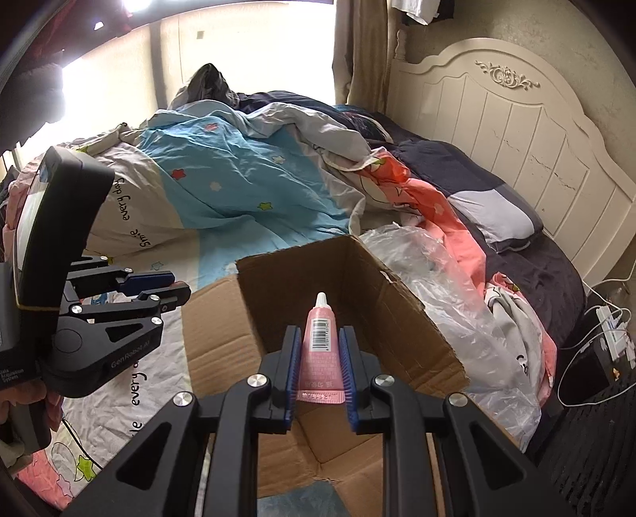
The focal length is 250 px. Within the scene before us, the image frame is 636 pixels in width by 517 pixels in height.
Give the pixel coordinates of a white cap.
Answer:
(321, 300)

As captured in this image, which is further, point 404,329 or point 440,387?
point 404,329

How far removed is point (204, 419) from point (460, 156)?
1.09m

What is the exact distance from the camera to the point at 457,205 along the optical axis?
653 millimetres

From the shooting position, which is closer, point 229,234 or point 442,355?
point 442,355

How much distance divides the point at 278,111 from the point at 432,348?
1.981 feet

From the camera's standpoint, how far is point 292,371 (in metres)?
0.09

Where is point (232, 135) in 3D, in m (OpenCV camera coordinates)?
(-0.210, -0.332, 0.502)

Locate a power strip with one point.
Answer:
[615, 330]

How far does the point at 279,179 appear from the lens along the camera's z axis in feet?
1.71

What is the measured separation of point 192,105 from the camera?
474 millimetres

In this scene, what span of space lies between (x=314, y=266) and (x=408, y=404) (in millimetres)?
279

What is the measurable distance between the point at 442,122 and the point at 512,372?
1.19 metres

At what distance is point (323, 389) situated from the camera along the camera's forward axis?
3.67 inches

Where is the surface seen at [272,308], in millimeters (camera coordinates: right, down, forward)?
(-69, 55, 360)

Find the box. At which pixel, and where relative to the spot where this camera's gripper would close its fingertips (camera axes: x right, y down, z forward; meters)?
(357,294), offset (0.058, -0.002, 0.236)

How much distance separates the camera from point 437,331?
22.4 centimetres

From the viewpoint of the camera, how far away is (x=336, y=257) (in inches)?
13.55

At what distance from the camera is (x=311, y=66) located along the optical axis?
0.95m

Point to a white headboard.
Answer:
(516, 131)

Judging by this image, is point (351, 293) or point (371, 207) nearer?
point (351, 293)
